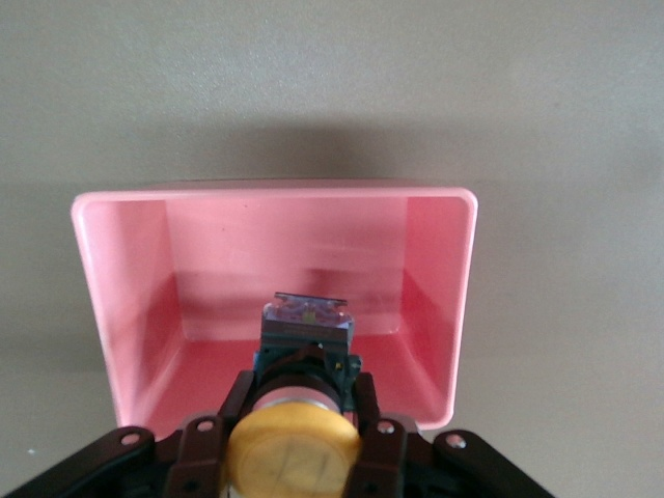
farther object (the yellow button at (x=293, y=451) | the pink-red bin at (x=271, y=191)): The pink-red bin.
farther target (the spot at pixel (x=568, y=297), the spot at pixel (x=90, y=250)): The spot at pixel (x=568, y=297).
distance camera to the spot at pixel (x=420, y=278): 20.8 cm.
